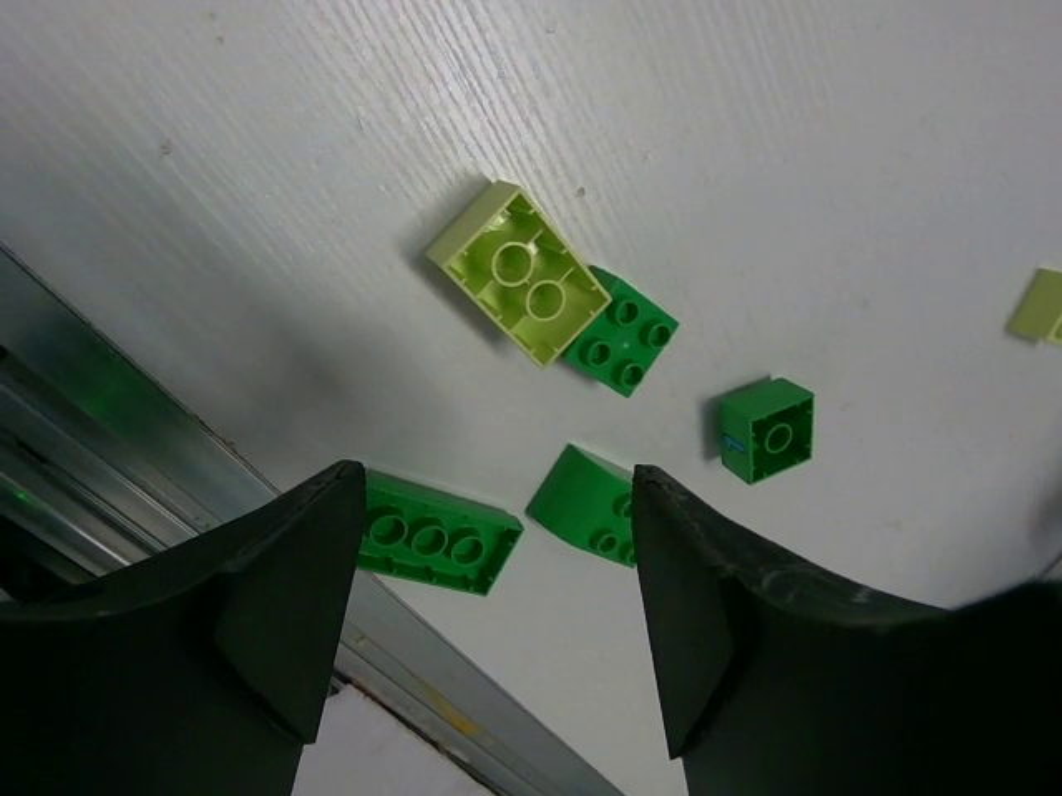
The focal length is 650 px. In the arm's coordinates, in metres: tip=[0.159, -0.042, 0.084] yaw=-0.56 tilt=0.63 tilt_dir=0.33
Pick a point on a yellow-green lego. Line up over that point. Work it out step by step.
Yellow-green lego: pixel (503, 252)
Where the gripper would land: (408, 371)
Error right in the image ≈ 0.026 m
Error up in the image ≈ 0.039 m
Image right, in the arm's axes = (cos(yaw), sin(yaw)) = (cos(-0.56), sin(-0.56)) = (0.847, -0.531)
Image up, in the arm's axes = (-sin(yaw), cos(yaw)) = (0.531, 0.847)
Move = error right × image right + error up × image up = 0.026 × (0.847, -0.531) + 0.039 × (0.531, 0.847) = (0.043, 0.019) m
New position = tip + move = (0.159, -0.042) + (0.043, 0.019) = (0.202, -0.023) m
Length of the move = √(0.043² + 0.019²) = 0.047 m
Lined up before moving (within 0.02 m)? 0.047 ≥ 0.02, so no
